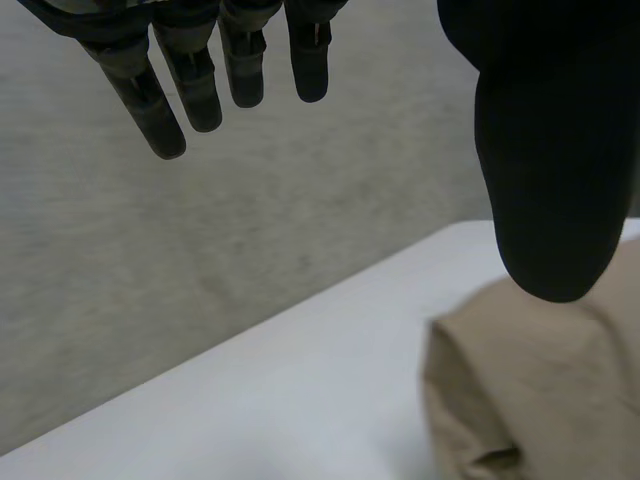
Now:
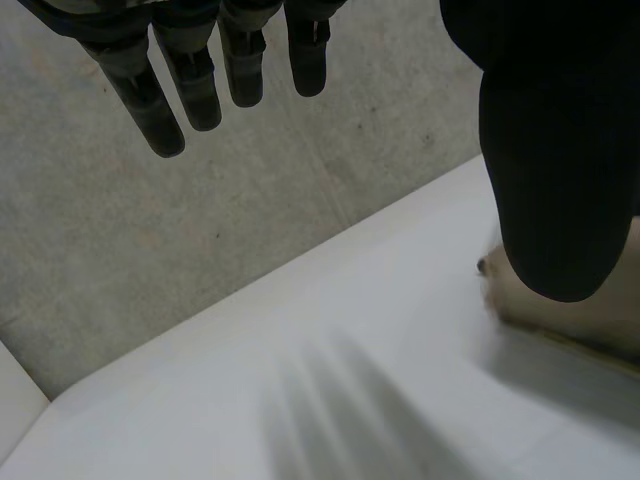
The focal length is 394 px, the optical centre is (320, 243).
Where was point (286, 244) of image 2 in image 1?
[147, 362]
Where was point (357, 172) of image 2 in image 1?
[232, 289]
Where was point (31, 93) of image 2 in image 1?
out of view
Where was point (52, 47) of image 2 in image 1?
out of view
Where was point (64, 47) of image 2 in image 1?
out of view
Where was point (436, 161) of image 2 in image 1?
[311, 281]
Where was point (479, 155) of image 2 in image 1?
[350, 277]
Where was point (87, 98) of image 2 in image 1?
out of view
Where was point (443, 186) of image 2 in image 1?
[314, 310]
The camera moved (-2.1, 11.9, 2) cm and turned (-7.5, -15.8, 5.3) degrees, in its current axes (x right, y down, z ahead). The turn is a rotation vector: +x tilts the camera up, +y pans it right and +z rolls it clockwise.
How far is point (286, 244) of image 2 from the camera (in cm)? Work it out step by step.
Same point in image 1: (147, 362)
Lens distortion: small
Corrected for the turn = (147, 362) rotated by (7.5, 15.8, -5.3) degrees = (276, 310)
Parallax in y = 310 - 244 = 66 px
Pixels from centre = 310 - 243 = 67 px
Depth = (focal length * move down - pixels from centre * move ahead) / parallax = (394 * 11.9 - 67 * 2) / 66 = (4688.6 - 134) / 66 = 4554.6 / 66 = 69.0 cm
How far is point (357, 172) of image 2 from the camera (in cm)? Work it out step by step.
Same point in image 1: (232, 289)
Lens distortion: small
Corrected for the turn = (232, 289) rotated by (7.5, 15.8, -5.3) degrees = (344, 239)
Parallax in y = 239 - 172 = 67 px
Pixels from centre = 239 - 243 = -4 px
Depth = (focal length * move down - pixels from centre * move ahead) / parallax = (394 * 11.9 - (-4) * 2) / 67 = (4688.6 - (-8)) / 67 = 4696.6 / 67 = 70.1 cm
